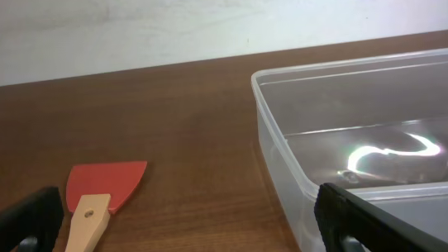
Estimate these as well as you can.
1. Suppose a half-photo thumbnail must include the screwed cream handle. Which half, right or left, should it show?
left
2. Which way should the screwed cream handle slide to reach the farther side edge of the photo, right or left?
right
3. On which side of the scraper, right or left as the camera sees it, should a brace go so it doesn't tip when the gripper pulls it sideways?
right
